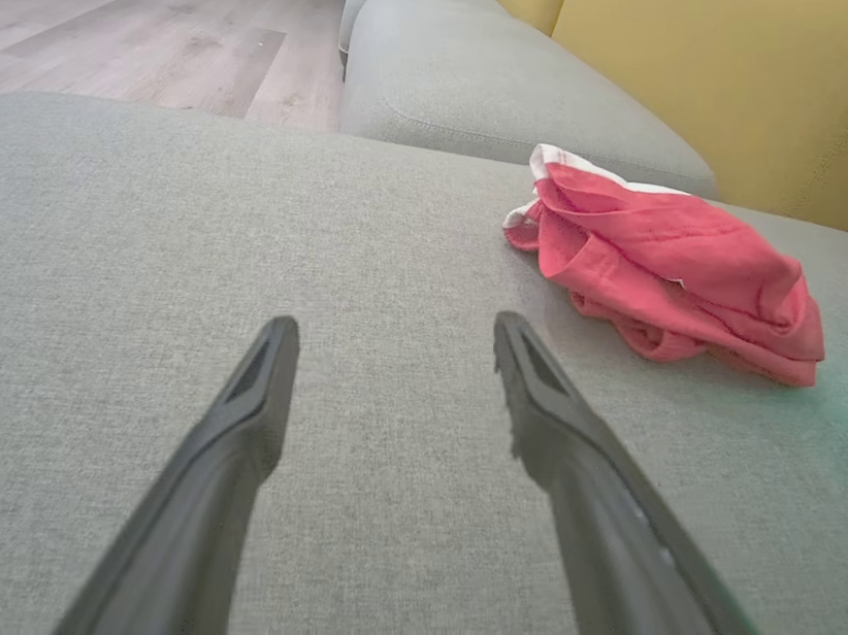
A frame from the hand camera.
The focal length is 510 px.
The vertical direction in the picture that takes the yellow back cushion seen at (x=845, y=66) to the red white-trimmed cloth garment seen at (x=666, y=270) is down.
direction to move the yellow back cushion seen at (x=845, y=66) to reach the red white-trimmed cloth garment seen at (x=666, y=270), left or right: left
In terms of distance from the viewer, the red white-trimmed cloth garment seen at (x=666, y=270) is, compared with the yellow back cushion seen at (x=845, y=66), closer.
